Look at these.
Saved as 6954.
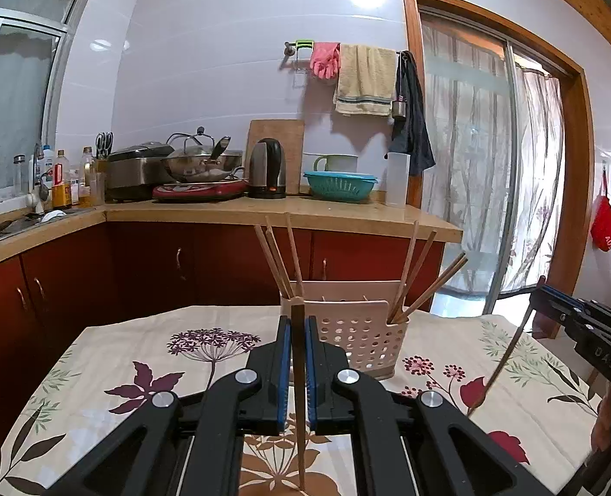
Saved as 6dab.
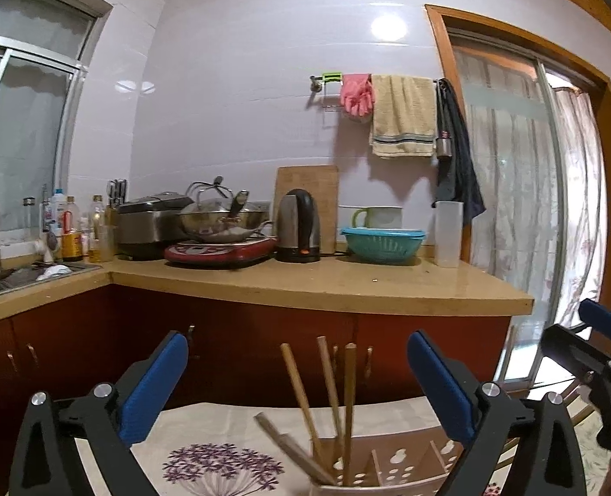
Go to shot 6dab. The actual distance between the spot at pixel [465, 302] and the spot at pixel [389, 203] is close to 63.8 centimetres.
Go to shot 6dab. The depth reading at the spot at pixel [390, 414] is 41.0 centimetres.
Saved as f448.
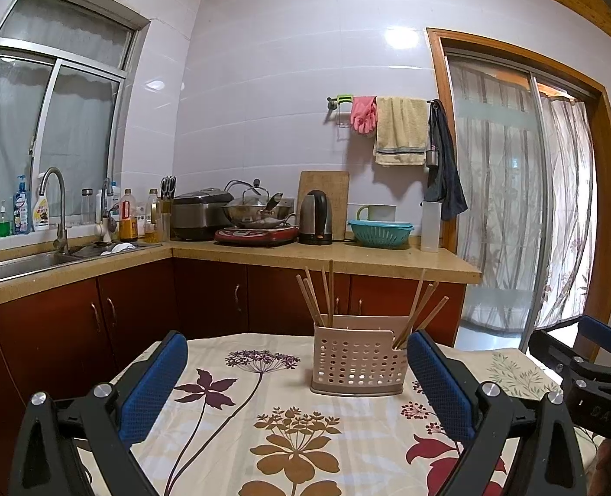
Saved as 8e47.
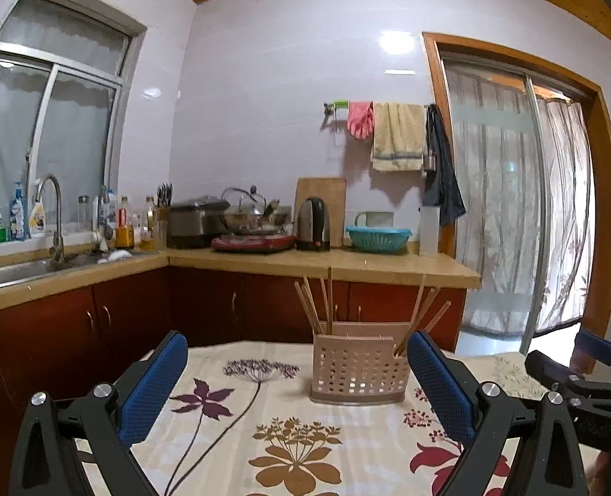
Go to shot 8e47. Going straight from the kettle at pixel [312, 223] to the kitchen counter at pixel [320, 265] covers 31.2 centimetres.
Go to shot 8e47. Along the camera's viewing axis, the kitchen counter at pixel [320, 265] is 83.6 centimetres out.
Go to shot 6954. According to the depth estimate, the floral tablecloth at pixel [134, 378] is 31.7 centimetres from the camera.
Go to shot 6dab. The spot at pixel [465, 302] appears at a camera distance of 45.7 centimetres.
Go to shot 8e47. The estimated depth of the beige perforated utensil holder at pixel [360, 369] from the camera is 42.3 centimetres.
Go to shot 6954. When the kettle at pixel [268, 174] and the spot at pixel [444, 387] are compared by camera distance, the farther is the kettle at pixel [268, 174].
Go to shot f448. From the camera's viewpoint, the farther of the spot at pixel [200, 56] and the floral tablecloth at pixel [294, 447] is the spot at pixel [200, 56].
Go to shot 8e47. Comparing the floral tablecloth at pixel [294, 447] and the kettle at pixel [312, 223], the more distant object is the kettle.
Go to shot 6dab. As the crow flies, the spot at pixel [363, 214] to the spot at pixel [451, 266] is 34.8 centimetres.
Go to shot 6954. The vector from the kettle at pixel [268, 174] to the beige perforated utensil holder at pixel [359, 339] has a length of 74.9 centimetres.
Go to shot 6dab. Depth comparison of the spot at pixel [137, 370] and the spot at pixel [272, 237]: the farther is the spot at pixel [272, 237].
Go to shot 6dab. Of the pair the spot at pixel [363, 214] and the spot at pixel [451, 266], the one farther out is the spot at pixel [363, 214].
